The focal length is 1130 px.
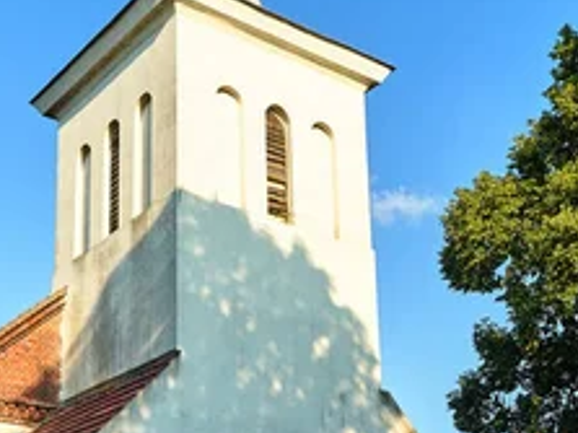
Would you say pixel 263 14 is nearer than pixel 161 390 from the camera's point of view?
No

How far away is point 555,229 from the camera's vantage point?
17167 millimetres

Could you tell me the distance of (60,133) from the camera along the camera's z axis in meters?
21.7

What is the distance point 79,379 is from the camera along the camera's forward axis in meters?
19.0

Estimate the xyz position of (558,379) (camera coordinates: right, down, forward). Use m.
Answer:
(4.67, 2.84, 19.67)

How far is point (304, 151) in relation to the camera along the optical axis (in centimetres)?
1965

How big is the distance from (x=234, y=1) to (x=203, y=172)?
3.10 m

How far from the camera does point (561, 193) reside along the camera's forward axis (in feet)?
58.6

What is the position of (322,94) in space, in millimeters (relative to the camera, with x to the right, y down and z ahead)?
(588, -2156, 20324)

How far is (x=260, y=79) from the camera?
19400 mm

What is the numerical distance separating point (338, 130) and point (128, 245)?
14.5ft

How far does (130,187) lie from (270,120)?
106 inches

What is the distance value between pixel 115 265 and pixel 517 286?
21.4 feet

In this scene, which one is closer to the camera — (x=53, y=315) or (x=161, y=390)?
(x=161, y=390)

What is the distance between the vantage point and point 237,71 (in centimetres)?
1908

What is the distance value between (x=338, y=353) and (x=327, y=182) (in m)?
3.18

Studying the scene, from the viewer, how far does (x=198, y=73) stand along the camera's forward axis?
18436mm

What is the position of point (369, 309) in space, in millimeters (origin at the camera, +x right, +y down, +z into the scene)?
(1356, 1590, 19193)

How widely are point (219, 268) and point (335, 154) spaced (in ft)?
12.3

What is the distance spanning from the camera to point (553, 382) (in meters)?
19.7
